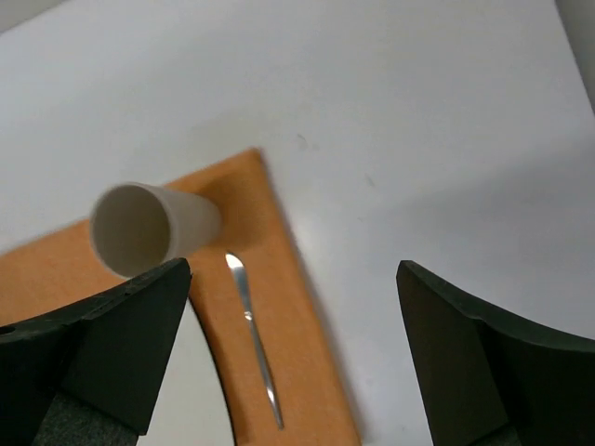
Quick one: depth of the spot at (407, 122)? Give it in cm. Answer in JSON.
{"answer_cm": 39.4}
I'd like the distance from the camera to the spot at (99, 423). Give it in cm. Answer in JSON.
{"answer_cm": 8.6}
Need the camera-distance difference: the spot at (226, 295) minus the spot at (22, 335). Give it in cm. Answer in JSON.
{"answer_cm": 36.4}
